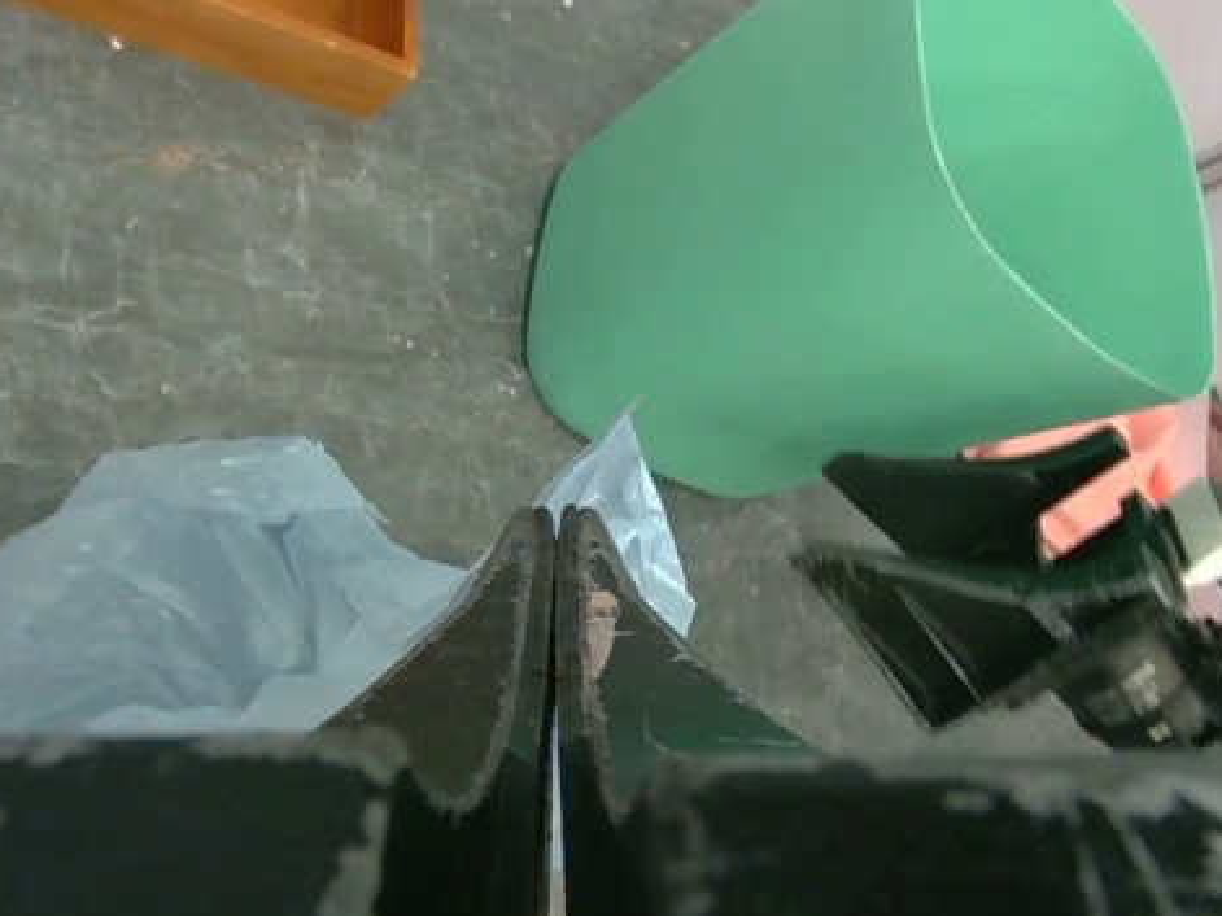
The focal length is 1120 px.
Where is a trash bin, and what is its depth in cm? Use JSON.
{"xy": [878, 240], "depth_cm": 40.8}
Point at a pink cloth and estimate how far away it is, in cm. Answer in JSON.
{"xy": [1098, 509], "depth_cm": 46.6}
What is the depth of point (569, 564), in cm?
12.2
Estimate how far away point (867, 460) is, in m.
0.488
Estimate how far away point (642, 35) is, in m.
0.714
